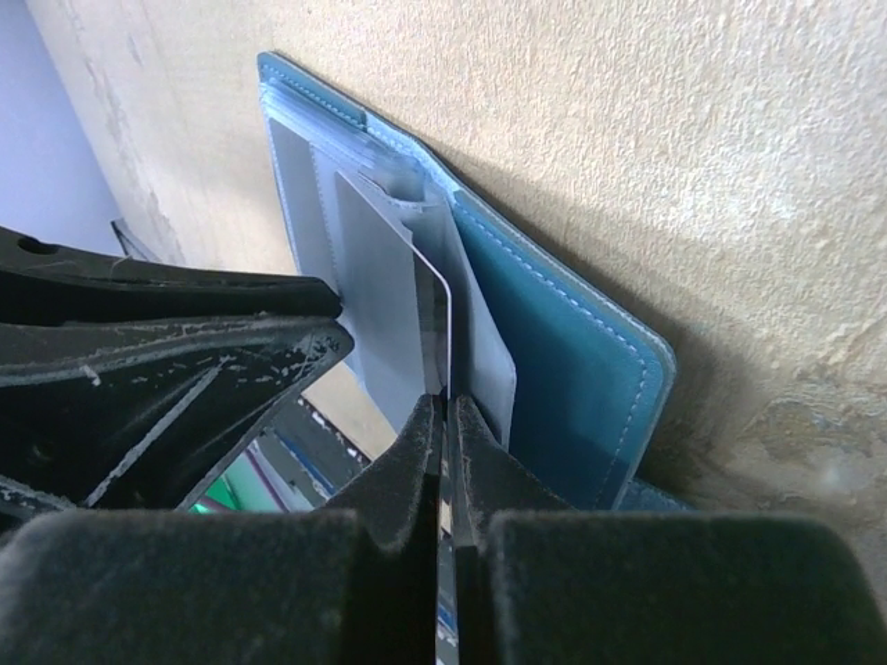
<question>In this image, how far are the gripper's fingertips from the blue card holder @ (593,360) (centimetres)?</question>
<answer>4.8cm</answer>
